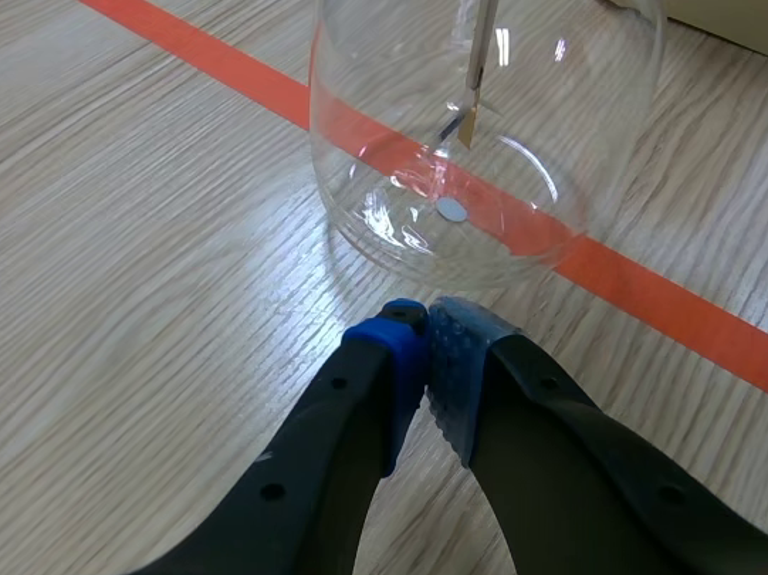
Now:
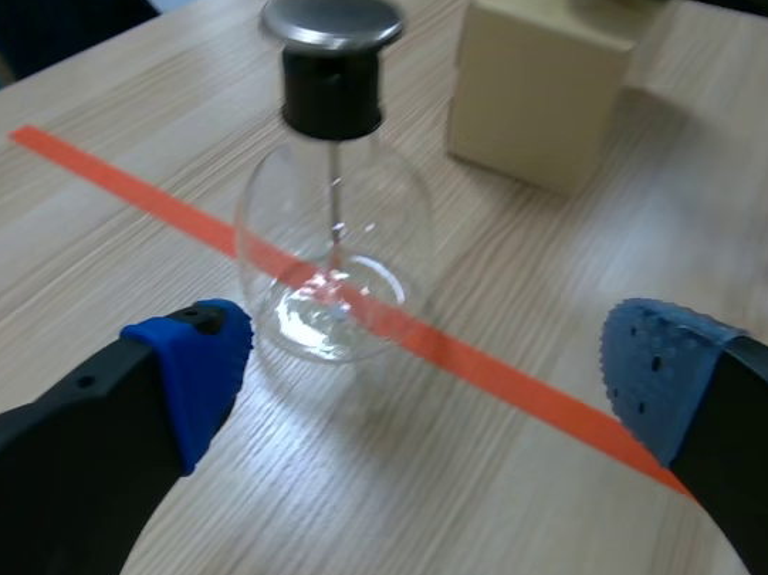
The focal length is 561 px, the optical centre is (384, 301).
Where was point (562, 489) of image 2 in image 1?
out of view
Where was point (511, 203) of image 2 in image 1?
[705, 68]
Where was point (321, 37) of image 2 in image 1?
out of view
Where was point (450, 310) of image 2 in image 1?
[627, 218]
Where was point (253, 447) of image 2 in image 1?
hidden
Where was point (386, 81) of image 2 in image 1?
out of view
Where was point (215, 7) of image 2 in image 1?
out of view
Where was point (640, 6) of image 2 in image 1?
out of view
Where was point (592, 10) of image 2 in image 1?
out of view
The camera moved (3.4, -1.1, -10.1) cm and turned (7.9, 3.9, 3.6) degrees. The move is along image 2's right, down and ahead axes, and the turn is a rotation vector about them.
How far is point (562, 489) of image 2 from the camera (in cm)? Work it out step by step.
Same point in image 1: out of view, so can't triangulate
Depth ≈ 23.9 cm
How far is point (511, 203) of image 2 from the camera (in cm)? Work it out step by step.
Same point in image 1: (705, 68)
Lens distortion: small
Corrected for the turn = (705, 68) rotated by (-7.9, -3.9, -3.6) degrees = (631, 144)
Parallax in x = 631 − 511 = 120 px
Pixels from centre = 631 − 384 = 247 px
Depth = (focal length × move right − pixels from centre × move ahead) / parallax = (561 × 3.4 − 247 × (-10.1)) / 120 = (1907.4 − (-2494.7)) / 120 = 4402.1 / 120 = 36.7 cm
